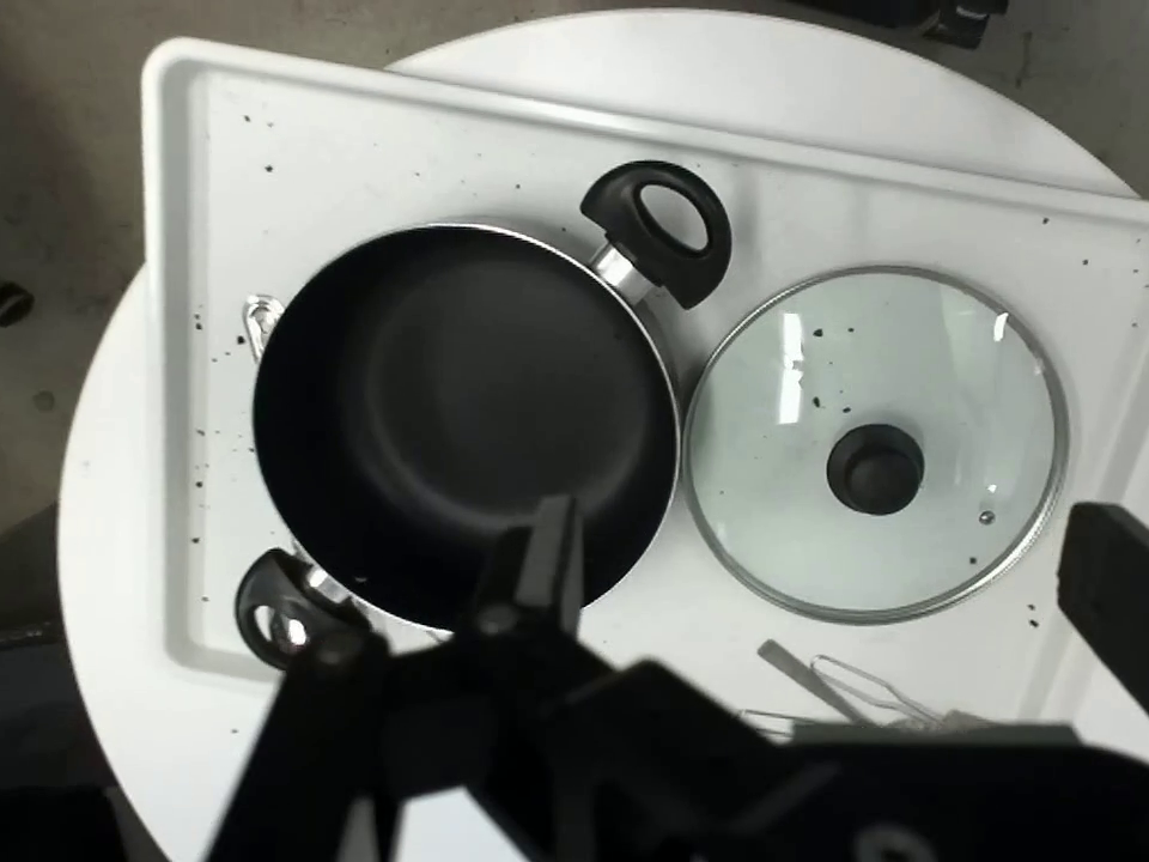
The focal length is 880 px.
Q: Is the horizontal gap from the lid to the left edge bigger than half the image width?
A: yes
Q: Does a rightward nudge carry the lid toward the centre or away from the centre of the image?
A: away from the centre
